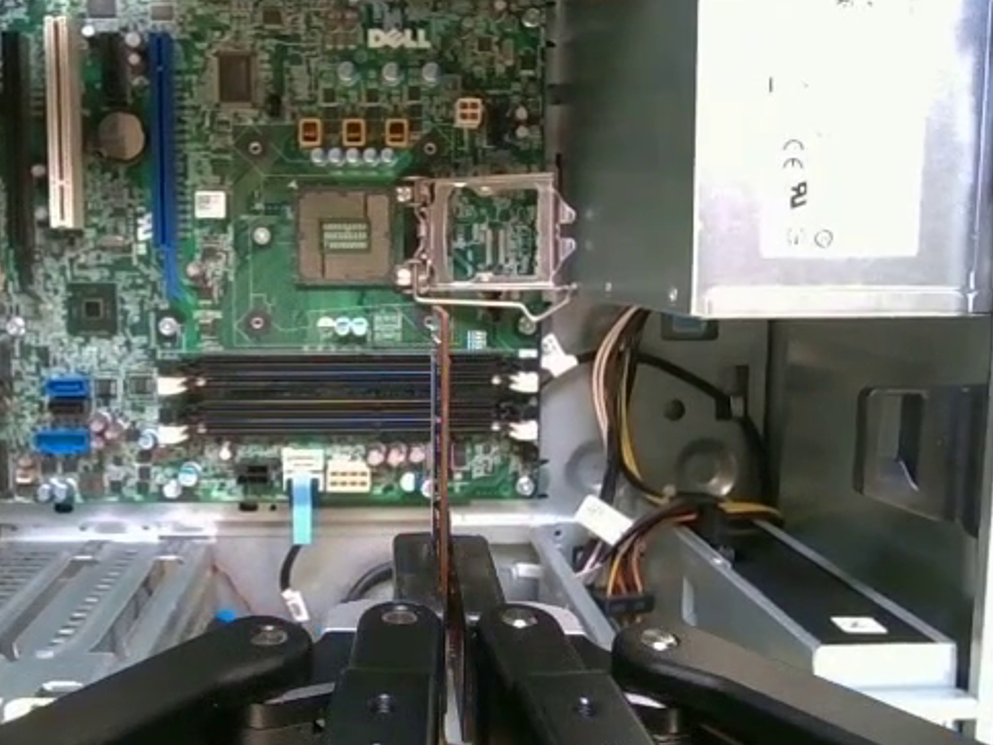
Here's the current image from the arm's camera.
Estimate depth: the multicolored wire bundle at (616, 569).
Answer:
34.1cm.
